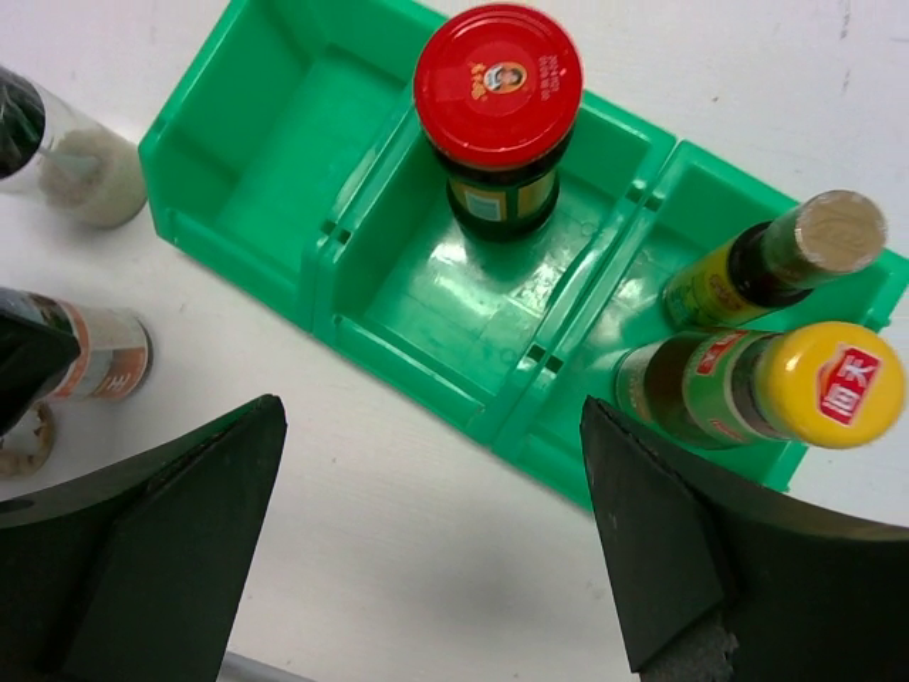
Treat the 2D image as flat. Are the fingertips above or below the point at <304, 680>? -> above
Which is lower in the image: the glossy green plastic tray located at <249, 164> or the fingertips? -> the fingertips
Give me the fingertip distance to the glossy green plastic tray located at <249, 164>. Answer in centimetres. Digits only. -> 28.6
